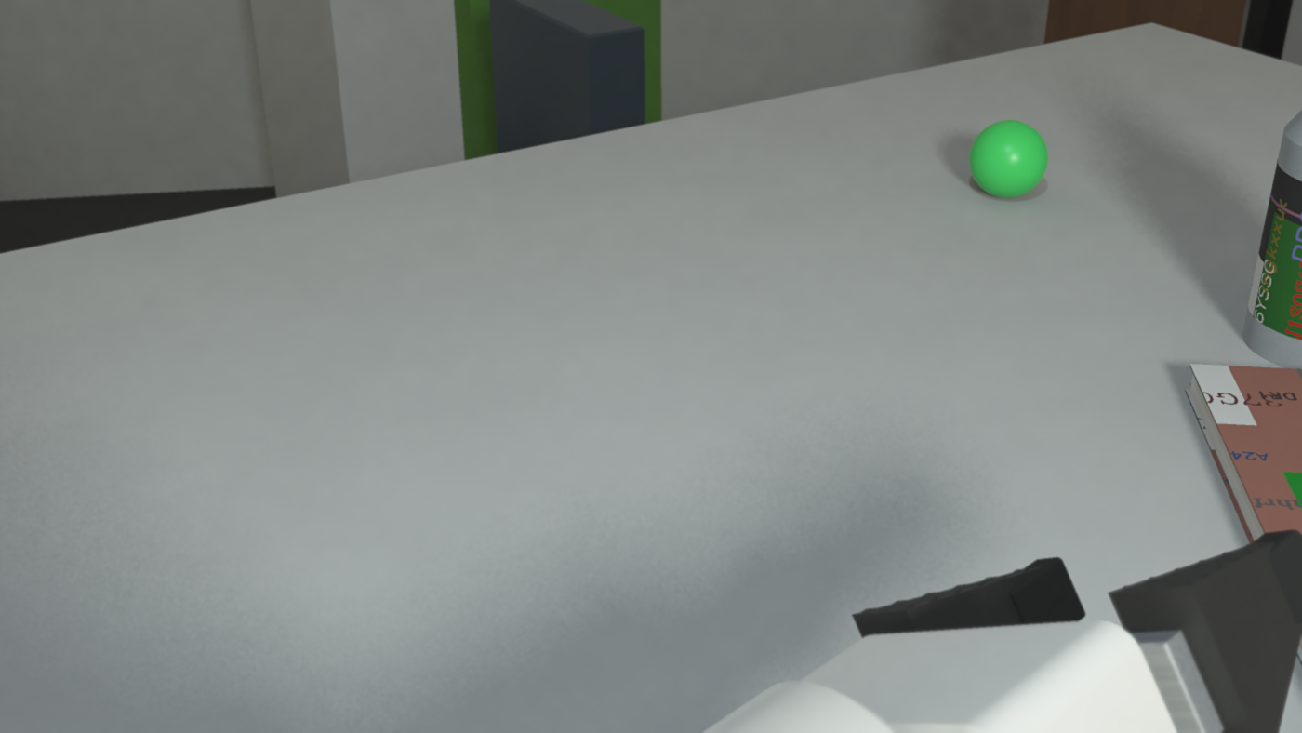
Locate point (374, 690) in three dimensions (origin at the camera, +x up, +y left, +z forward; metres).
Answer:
(-0.102, 0.087, 0.463)

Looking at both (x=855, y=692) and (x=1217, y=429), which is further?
(x=1217, y=429)

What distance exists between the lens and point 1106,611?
0.496m

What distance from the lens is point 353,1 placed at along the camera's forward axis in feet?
6.472

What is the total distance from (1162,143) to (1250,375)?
0.330 meters

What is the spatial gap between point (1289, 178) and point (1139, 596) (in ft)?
1.293

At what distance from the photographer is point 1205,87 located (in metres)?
1.006

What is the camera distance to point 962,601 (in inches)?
14.17

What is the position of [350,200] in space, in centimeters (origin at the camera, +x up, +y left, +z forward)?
(9.3, 16.9, 83.1)

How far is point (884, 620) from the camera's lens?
0.358 metres

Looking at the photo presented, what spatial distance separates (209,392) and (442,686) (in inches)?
9.02

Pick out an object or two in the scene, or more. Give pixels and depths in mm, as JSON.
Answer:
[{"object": "ball", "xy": [1008, 158], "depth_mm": 802}]

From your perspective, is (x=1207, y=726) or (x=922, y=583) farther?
(x=922, y=583)

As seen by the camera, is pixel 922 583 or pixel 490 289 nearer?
pixel 922 583

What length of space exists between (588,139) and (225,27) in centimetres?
249.0

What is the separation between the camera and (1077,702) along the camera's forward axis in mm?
273

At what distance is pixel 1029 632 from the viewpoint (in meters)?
0.301

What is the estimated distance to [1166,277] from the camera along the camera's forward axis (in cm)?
73.3
